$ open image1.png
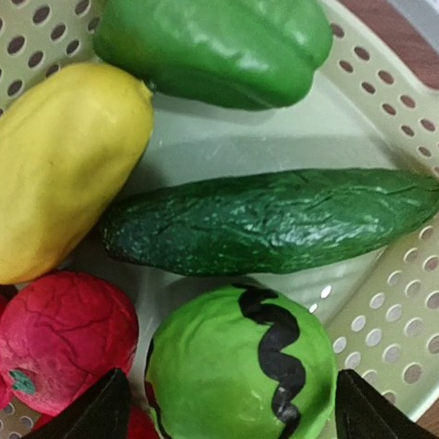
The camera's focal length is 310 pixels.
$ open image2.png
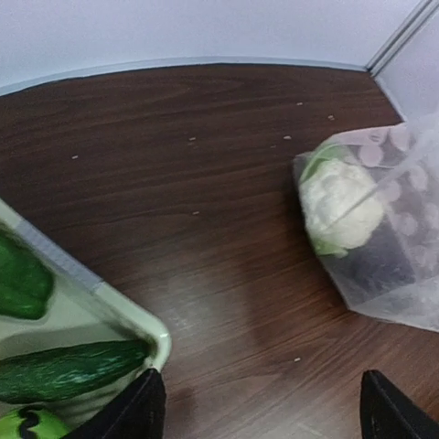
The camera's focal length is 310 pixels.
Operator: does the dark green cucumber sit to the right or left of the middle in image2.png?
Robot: left
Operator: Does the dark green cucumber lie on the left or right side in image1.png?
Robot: right
